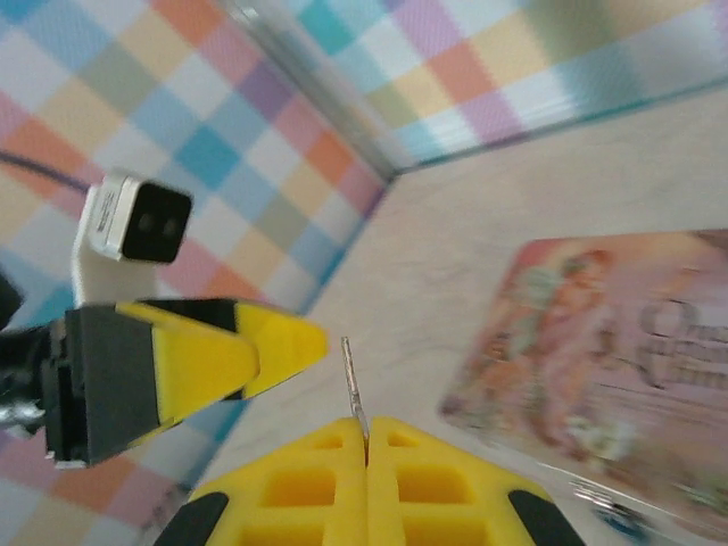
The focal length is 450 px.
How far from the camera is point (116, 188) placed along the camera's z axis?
215 millimetres

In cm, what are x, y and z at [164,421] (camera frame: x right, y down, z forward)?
(-6.9, 5.2, 15.8)

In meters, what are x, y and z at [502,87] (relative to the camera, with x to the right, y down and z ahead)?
(0.213, -0.278, 0.659)

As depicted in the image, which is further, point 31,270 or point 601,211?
point 31,270

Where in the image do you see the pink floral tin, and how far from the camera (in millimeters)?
[620,341], 281 millimeters

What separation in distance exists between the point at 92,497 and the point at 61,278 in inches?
13.59

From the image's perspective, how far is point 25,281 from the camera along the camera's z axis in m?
0.64

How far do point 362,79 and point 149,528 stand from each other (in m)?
0.84

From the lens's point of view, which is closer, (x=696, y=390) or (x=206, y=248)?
(x=696, y=390)

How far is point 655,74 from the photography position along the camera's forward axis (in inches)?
20.75

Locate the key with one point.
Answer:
(354, 386)

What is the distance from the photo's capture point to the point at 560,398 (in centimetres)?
28.5

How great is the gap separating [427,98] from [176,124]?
42.8 cm

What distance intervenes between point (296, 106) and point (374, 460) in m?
0.89

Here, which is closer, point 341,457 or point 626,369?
point 341,457

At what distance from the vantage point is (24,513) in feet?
2.11

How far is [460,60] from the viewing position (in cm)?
66.2

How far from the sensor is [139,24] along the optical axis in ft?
2.36

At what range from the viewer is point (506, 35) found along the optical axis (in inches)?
23.14
